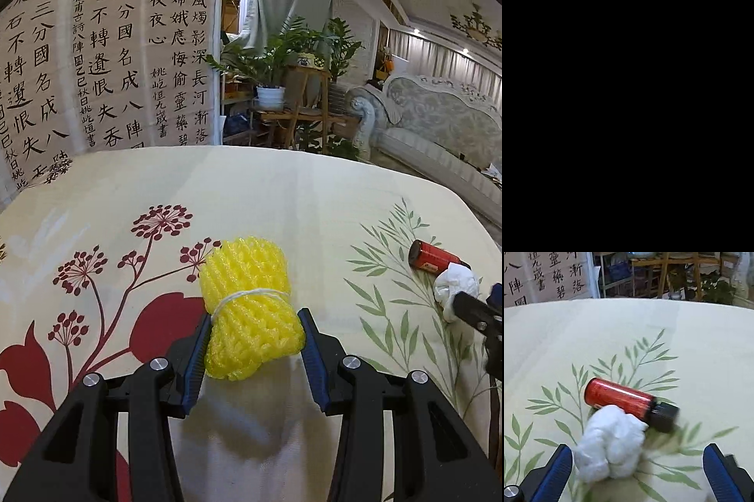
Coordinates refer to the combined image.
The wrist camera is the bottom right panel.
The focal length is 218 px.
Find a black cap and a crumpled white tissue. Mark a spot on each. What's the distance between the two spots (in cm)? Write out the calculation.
Black cap: pixel (663, 416), depth ≈ 14.6 cm
Crumpled white tissue: pixel (611, 447), depth ≈ 11.3 cm
Gap in the image plane ≈ 3.4 cm
Depth gap = 14.6 - 11.3 = 3.3 cm
Distance = √(gap in the image plane² + depth gap²) = √(3.4² + 3.3²) = 4.7 cm
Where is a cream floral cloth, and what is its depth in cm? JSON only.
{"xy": [673, 341], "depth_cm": 23.4}
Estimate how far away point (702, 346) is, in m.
0.226
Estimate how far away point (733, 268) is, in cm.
132.1
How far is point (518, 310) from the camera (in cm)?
33.8
